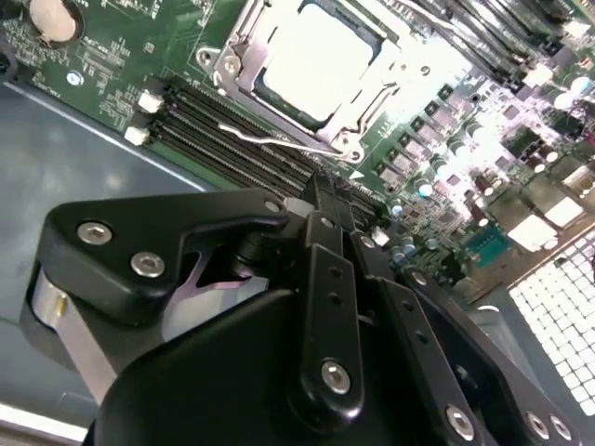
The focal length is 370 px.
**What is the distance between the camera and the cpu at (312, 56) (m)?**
0.173 metres

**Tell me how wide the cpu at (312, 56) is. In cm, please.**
4.2 centimetres

